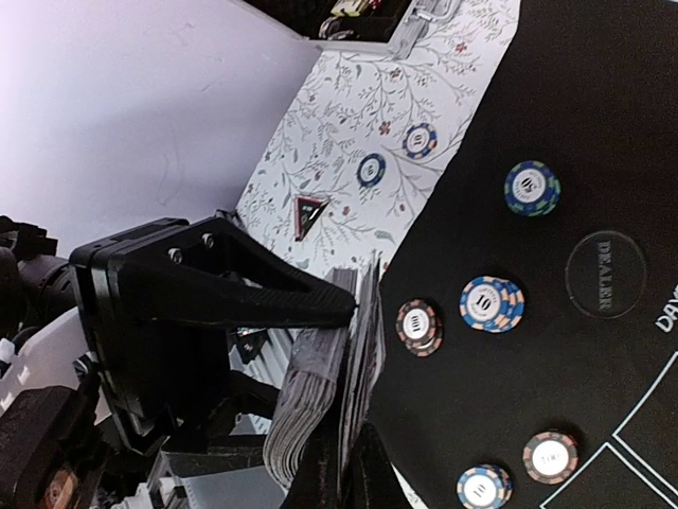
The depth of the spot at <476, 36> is 32cm.
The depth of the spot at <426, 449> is 27cm.
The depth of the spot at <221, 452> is 13cm.
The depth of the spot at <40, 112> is 40cm.
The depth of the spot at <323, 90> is 50cm.
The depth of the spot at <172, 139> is 56cm.
